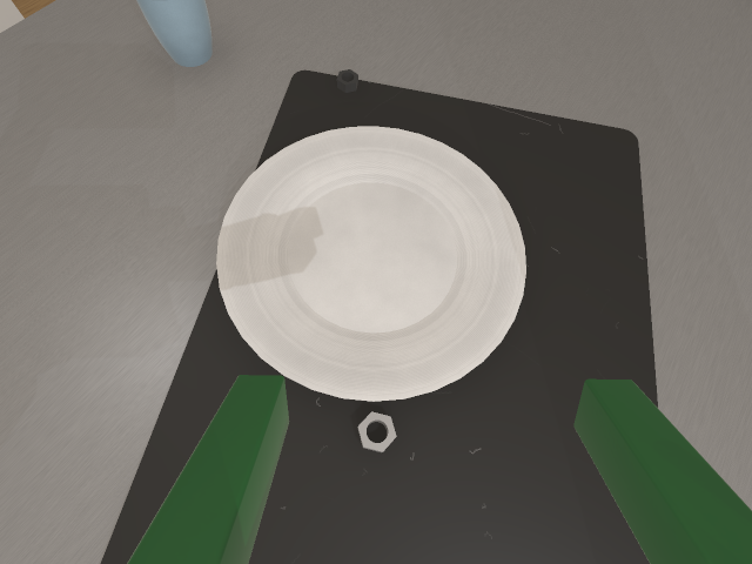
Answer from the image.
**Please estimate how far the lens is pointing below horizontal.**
Roughly 66°.

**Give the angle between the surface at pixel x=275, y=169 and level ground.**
Roughly 12°.

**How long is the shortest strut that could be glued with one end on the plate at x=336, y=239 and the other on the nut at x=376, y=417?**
Roughly 0.7 cm.

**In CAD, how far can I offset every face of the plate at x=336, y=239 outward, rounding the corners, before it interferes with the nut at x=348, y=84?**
Roughly 5.1 cm.

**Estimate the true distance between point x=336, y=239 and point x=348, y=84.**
Roughly 14.2 cm.

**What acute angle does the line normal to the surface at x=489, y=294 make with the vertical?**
Roughly 12°.

